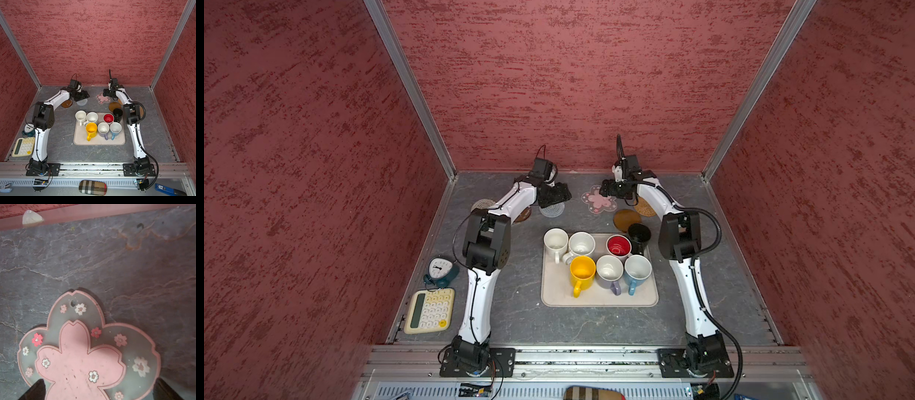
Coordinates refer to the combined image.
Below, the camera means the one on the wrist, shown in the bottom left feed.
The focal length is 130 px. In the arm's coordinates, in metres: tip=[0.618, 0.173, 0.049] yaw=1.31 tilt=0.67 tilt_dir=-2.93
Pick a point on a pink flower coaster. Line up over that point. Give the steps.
Pink flower coaster: at (87, 367)
Where the gripper would land: (107, 377)
Offset right in the image ≈ -0.020 m
Offset up in the image ≈ 0.006 m
Image right, in the arm's axes = (cos(yaw), sin(yaw)) = (cos(1.31), sin(1.31)) = (0.258, 0.966)
Image up, in the arm's axes = (-sin(yaw), cos(yaw)) = (-0.966, 0.258)
Move = offset right × image right + offset up × image up = -0.020 × (0.258, 0.966) + 0.006 × (-0.966, 0.258) = (-0.011, -0.018) m
Target = tip + move = (0.618, 0.173) + (-0.011, -0.018) = (0.607, 0.155) m
Distance to move = √((-0.011)² + (-0.018)²) = 0.021 m
Already lined up (within 0.02 m)? 0.021 ≥ 0.02, so no
